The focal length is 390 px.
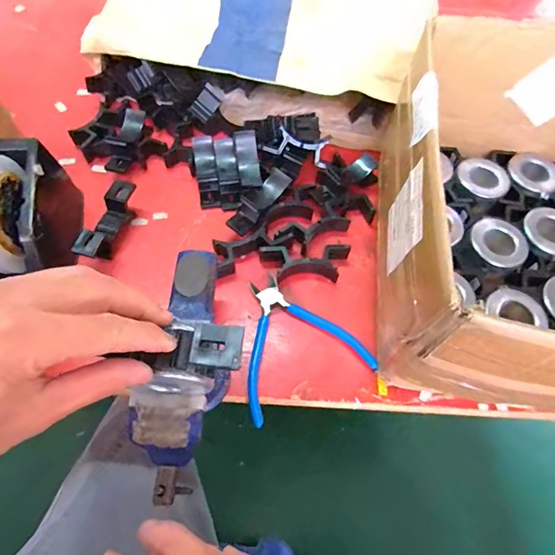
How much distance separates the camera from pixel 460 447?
3.666ft

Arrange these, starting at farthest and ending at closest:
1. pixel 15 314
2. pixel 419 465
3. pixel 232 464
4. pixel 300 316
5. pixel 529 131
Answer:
pixel 232 464, pixel 419 465, pixel 529 131, pixel 300 316, pixel 15 314

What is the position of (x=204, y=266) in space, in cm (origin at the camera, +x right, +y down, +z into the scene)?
(-6.6, -1.0, 35.0)

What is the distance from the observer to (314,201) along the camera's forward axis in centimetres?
48.2

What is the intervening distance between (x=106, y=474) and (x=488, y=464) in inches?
40.66

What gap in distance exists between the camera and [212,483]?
4.165 ft

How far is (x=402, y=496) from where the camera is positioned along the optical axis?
113.5cm

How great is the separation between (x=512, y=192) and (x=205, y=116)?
1.250 ft

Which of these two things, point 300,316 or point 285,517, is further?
point 285,517

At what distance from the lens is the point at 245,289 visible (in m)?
0.432

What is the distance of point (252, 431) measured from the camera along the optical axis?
4.323 feet

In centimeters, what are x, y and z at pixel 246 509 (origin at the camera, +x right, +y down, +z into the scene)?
(-9.9, 74.8, 125.4)

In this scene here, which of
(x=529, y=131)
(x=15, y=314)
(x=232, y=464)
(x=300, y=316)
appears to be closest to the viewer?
(x=15, y=314)

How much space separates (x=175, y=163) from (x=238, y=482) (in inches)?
44.18

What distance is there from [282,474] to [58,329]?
4.119 ft

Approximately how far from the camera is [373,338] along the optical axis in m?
0.400

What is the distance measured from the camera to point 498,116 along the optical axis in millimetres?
450

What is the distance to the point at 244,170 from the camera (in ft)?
1.546

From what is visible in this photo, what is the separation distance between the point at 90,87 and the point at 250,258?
346 mm

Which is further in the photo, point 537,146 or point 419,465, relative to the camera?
point 419,465

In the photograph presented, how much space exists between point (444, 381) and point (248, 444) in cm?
112.0

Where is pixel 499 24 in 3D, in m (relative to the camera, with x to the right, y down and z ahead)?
(0.210, -0.240, 0.365)

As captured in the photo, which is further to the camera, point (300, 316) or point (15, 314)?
point (300, 316)
